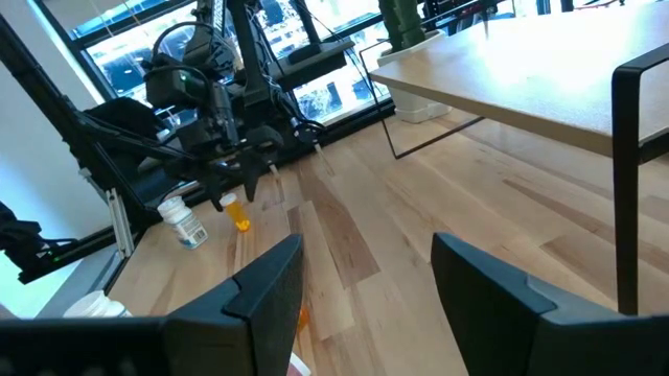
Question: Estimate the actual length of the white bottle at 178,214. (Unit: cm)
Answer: 8.9 centimeters

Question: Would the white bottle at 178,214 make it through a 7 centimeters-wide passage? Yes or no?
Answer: yes

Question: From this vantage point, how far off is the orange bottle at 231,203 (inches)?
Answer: 21.1 inches

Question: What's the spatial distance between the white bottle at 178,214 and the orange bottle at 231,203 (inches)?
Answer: 3.4 inches

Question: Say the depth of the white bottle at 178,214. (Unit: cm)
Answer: 53.3 centimeters

